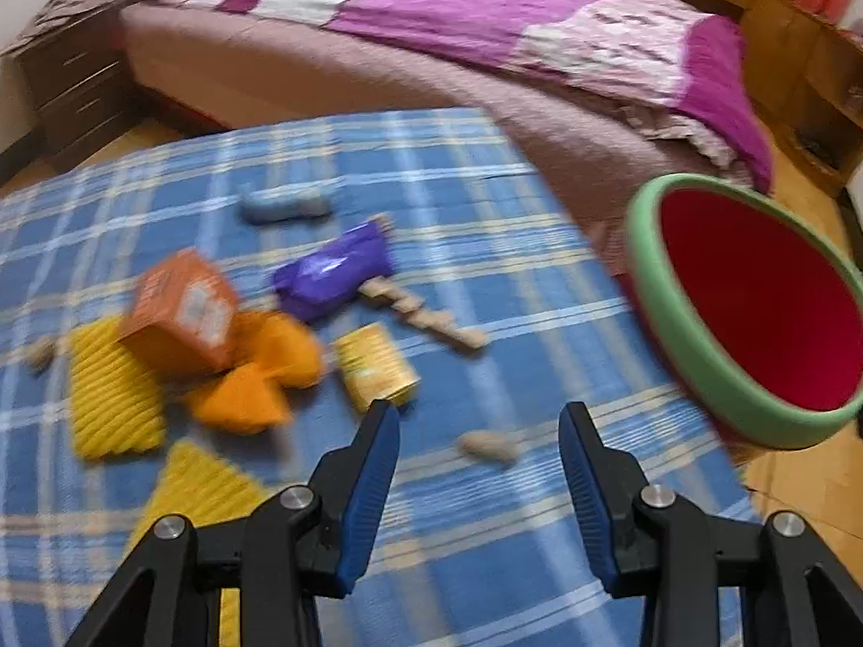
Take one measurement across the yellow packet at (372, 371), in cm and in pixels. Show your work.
True span ≈ 3.3 cm
Edge pixels: (342, 384), (405, 357)
Span in pixels = √((405 - 342)² + (384 - 357)²) = 69 px
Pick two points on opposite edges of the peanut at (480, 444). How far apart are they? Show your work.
True span ≈ 3.0 cm
Edge pixels: (457, 440), (519, 453)
Span in pixels = √((519 - 457)² + (453 - 440)²) = 63 px
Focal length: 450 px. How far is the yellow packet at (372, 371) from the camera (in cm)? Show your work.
Distance = focal length · true span / span in pixels = 450 · 3.3 / 69 = 21.5 cm
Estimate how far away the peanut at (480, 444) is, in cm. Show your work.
Distance = focal length · true span / span in pixels = 450 · 3.0 / 63 = 21.4 cm
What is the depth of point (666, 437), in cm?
22.8
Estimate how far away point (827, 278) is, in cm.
33.1
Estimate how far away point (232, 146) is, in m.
0.327
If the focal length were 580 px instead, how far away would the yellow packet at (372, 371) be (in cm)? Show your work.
Distance = focal length · true span / span in pixels = 580 · 3.3 / 69 = 27.7 cm
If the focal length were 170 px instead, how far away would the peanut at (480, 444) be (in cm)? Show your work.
Distance = focal length · true span / span in pixels = 170 · 3.0 / 63 = 8.1 cm
